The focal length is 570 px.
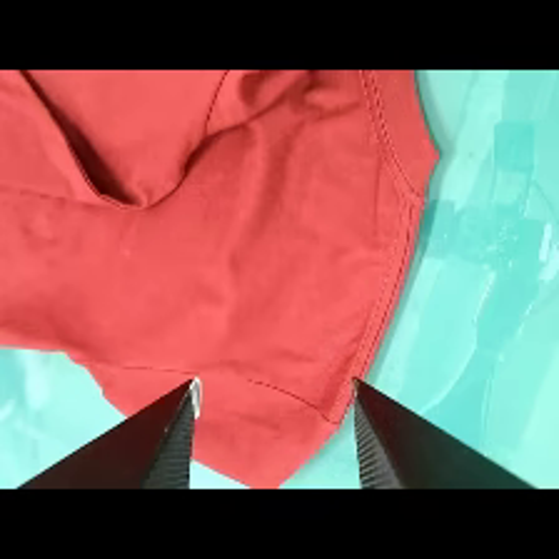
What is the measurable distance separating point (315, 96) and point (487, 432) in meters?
0.231

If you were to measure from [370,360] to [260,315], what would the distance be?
0.078 m

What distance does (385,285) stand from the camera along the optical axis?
1.151 ft

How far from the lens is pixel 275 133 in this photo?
347 mm

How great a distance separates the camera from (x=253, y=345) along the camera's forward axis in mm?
392

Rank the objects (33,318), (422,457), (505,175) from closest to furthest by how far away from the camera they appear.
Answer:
(422,457) → (505,175) → (33,318)

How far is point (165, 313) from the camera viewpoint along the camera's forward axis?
1.348ft

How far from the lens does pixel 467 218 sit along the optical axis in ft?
1.082

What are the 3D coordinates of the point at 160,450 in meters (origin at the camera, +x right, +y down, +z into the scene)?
(-0.019, 0.032, 0.131)

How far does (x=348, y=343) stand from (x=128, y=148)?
0.193 meters

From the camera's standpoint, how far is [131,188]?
0.391 metres

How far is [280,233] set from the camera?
0.366 m

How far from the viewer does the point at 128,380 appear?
17.07 inches

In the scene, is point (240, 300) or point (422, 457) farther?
point (240, 300)

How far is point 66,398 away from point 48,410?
2.5 cm

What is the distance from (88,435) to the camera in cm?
47.8

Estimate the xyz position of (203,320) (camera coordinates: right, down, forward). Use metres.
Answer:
(-0.028, 0.007, 0.401)

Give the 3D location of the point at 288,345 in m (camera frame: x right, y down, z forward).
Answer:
(0.031, 0.024, 0.384)

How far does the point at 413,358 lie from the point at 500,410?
0.060 m

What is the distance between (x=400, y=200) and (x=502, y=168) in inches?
2.21

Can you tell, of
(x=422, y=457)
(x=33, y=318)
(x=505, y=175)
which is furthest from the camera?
(x=33, y=318)

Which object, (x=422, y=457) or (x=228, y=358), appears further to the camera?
(x=228, y=358)

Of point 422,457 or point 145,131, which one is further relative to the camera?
point 145,131
